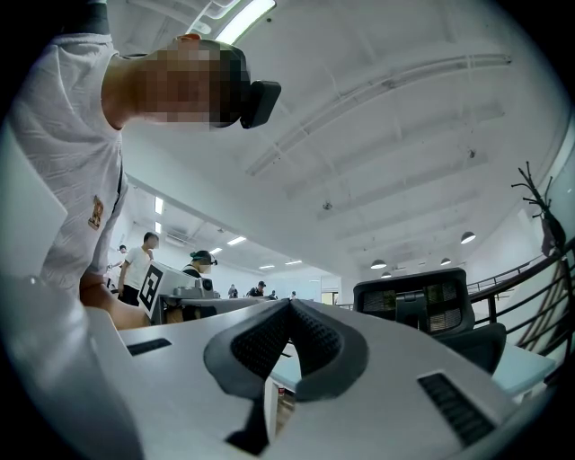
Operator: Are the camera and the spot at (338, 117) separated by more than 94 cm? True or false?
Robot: True
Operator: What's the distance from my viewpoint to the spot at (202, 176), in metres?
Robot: 2.066 m
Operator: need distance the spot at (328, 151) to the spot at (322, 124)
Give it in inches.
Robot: 28.4 in
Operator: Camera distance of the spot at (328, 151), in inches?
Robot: 99.8 in
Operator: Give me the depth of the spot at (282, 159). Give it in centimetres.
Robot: 268.6 cm
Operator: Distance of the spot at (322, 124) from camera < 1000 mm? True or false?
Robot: False
